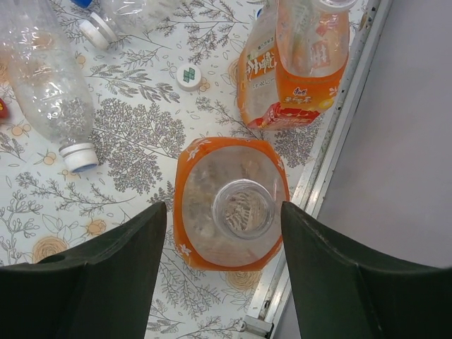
If the white cap at x=79, y=155 and the orange bottle at x=233, y=190 swapped places, which one would move rightward in the picture, the orange bottle at x=233, y=190 or the white cap at x=79, y=155? The white cap
In the camera image, is it false that the white cap at x=79, y=155 isn't on the orange bottle at x=233, y=190's right? No
